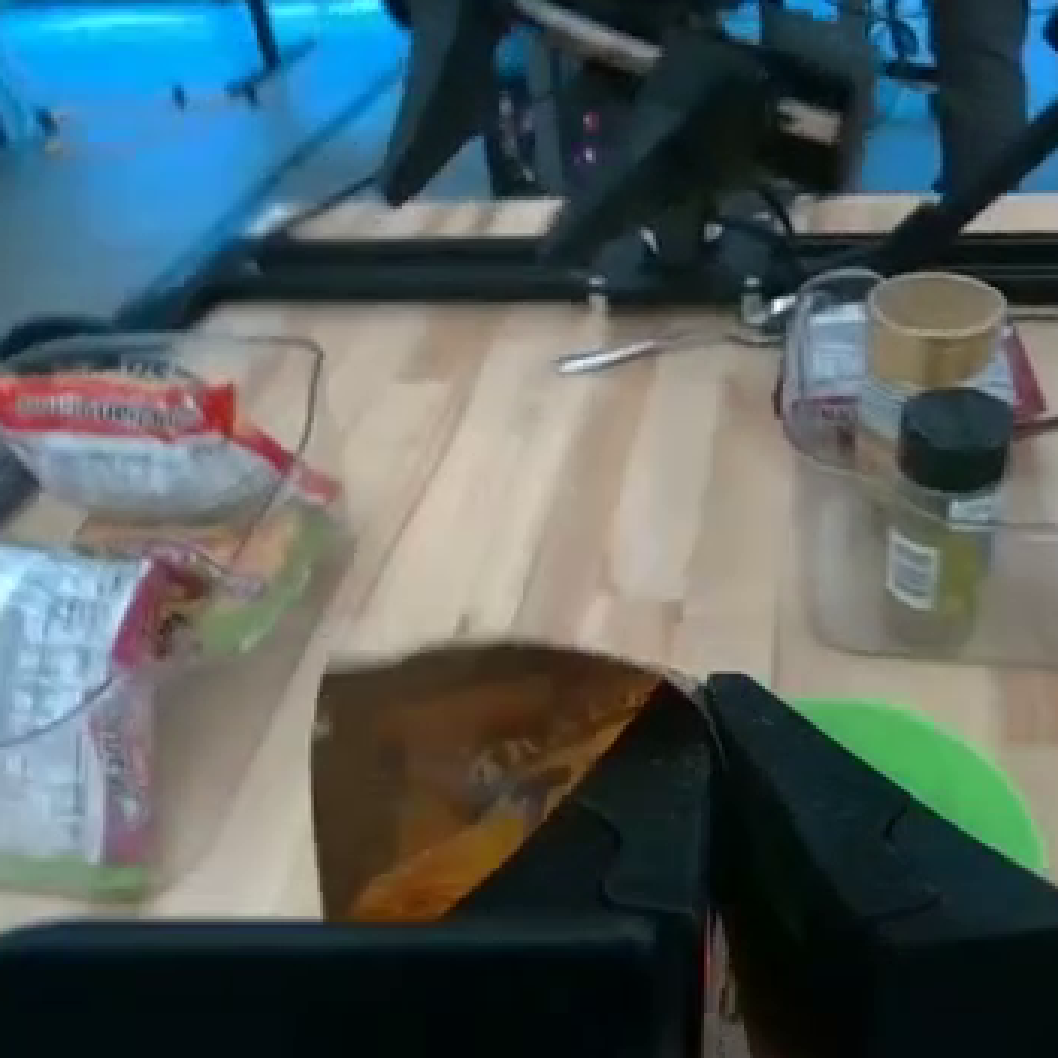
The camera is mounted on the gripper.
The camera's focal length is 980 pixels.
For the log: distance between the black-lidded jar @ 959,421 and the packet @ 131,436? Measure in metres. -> Straight line: 0.353 m.
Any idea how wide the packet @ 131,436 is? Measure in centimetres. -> 7.1 cm, roughly.
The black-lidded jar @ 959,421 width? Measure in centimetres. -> It's about 3.9 cm across.
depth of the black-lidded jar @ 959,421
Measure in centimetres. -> It's 37.8 cm away.
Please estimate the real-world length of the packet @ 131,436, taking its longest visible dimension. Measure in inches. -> It's 4.6 in long.
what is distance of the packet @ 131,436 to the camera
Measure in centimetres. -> 43.3 cm from the camera.
